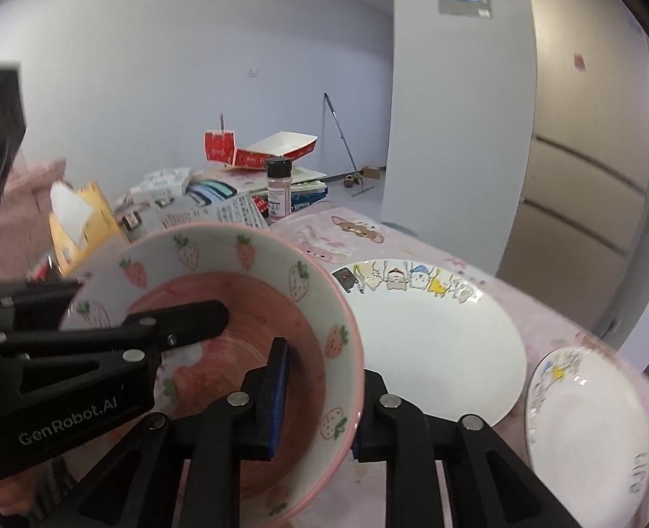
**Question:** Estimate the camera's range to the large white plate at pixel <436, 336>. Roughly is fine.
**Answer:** 24 centimeters

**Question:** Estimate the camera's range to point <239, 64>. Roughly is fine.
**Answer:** 183 centimeters

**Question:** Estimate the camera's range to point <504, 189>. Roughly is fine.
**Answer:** 127 centimeters

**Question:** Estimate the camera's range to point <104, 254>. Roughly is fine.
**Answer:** 24 centimeters

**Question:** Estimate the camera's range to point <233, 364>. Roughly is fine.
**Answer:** 13 centimeters

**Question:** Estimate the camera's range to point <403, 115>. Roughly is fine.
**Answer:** 153 centimeters

